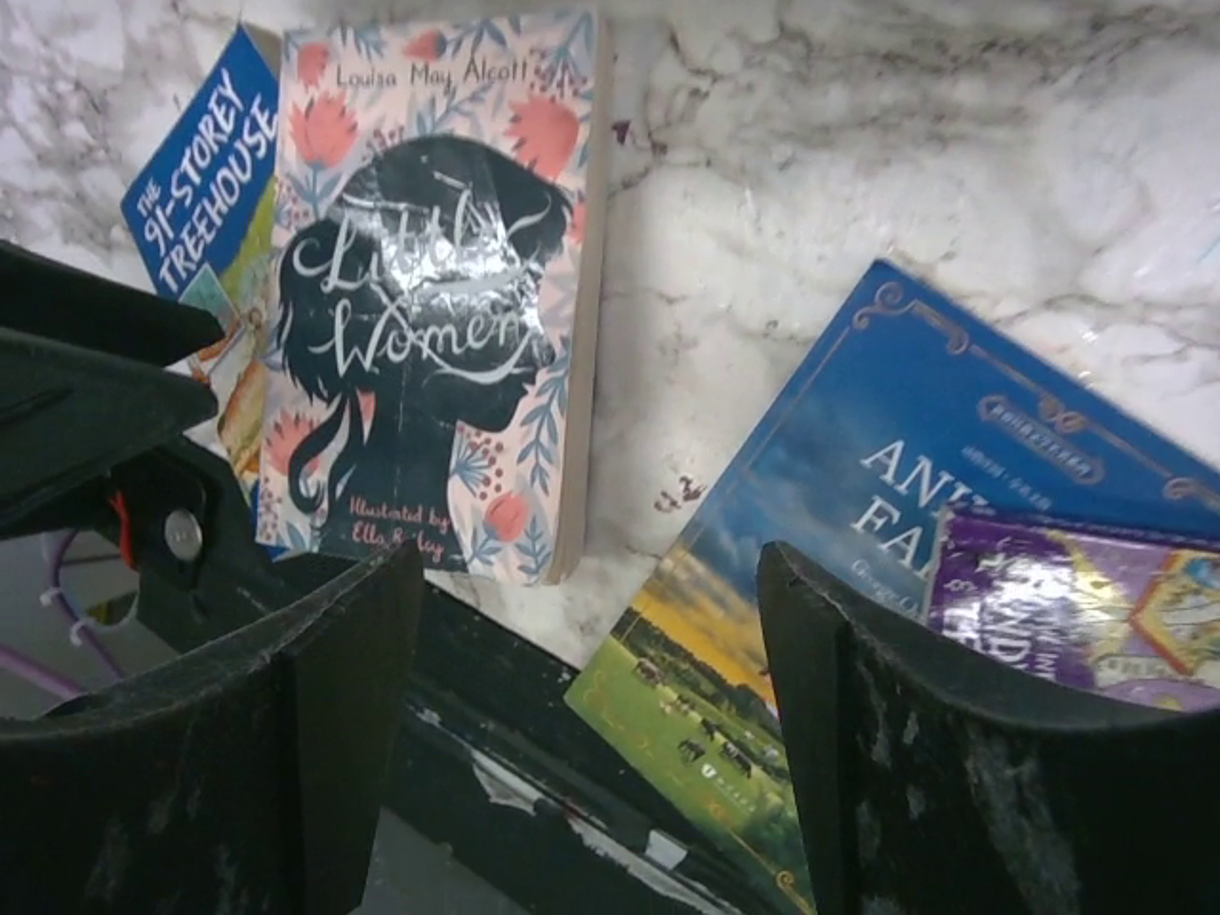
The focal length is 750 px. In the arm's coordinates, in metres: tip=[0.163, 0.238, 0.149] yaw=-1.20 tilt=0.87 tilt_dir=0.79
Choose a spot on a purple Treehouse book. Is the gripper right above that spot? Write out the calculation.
Purple Treehouse book: pixel (1108, 610)
Spot straight below the gripper: (762, 485)
Error right in the image ~ 0.102 m
Error up in the image ~ -0.028 m
Image right, in the arm's axes = (cos(yaw), sin(yaw)) = (cos(-1.20), sin(-1.20)) = (0.362, -0.932)
Image up, in the arm's axes = (-sin(yaw), cos(yaw)) = (0.932, 0.362)
Move = error right * image right + error up * image up = 0.102 * (0.362, -0.932) + (-0.028) * (0.932, 0.362) = (0.011, -0.105) m
Goal = tip + move = (0.163, 0.238) + (0.011, -0.105) = (0.174, 0.133) m
Length of the move = sqrt(0.011**2 + (-0.105)**2) = 0.106 m
Lined up (within 0.02 m)? 0.106 >= 0.02, so no
